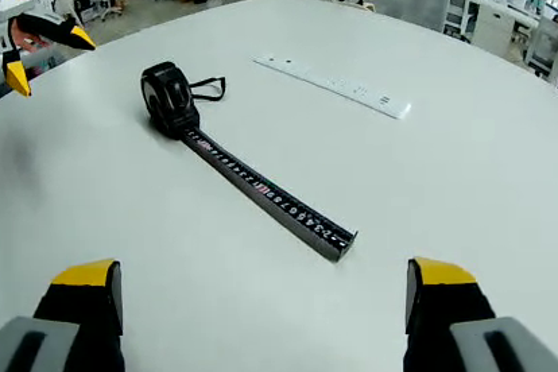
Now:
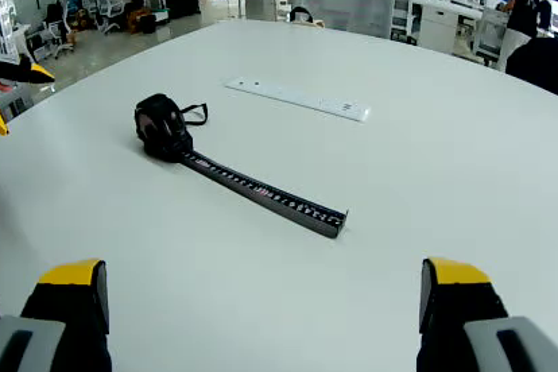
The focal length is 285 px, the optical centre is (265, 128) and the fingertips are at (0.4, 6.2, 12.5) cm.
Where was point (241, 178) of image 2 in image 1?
[243, 169]
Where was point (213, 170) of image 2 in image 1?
[214, 154]
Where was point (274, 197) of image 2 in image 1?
[274, 198]
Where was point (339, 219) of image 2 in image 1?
[344, 239]
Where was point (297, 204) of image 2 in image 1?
[299, 211]
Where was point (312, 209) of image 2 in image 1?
[315, 221]
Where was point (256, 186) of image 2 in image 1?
[257, 181]
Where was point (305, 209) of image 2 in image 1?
[307, 220]
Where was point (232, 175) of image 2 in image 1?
[233, 164]
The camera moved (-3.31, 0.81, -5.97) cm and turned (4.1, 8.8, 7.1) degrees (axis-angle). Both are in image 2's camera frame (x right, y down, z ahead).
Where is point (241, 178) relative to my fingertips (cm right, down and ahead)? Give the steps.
Same point in image 1: (243, 169)
Lens distortion: small
Without the rotation = (243, 169) rotated by (-4.1, -8.8, -7.1) degrees = (204, 197)
Shift in x = 204 − 241 = -37 px
Pixels from centre = 204 − 265 = -61 px
Depth = (focal length × move right − pixels from centre × move ahead) / shift = (285 × (-3.31) − (-61) × (-5.97)) / (-37) = (-943.35 − 364.17) / (-37) = -1307.52 / (-37) = 35.3 cm
Right of the camera = (x − centre x) × depth / focal length = (241 − 265) × 35.3 / 285 = -3.0 cm
Down from the camera = (y − centre y) × depth / focal length = (178 − 128) × 35.3 / 285 = 6.2 cm
Offset = (right, down, depth) − fingertips = (-3.0, 6.2, 35.3) − (0.4, 6.2, 12.5) = (-3.4, 0.0, 22.8) cm
Is that point where the fingertips would close? no
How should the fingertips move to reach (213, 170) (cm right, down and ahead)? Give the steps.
Same point in image 1: (214, 154)
Lens distortion: small
Without the rotation = (214, 154) rotated by (-4.1, -8.8, -7.1) degrees = (172, 185)
Shift in x = 172 − 213 = -41 px
Pixels from centre = 172 − 265 = -93 px
Depth = (focal length × move right − pixels from centre × move ahead) / shift = (285 × (-3.31) − (-93) × (-5.97)) / (-41) = (-943.35 − 555.21) / (-41) = -1498.56 / (-41) = 36.6 cm
Right of the camera ≈ -6.8 cm
Down from the camera ≈ 5.5 cm
Offset = (right, down, depth) − fingertips = (-6.8, 5.5, 36.6) − (0.4, 6.2, 12.5) = (-7.2, -0.7, 24.1) cm
Is that point where the fingertips would close? no
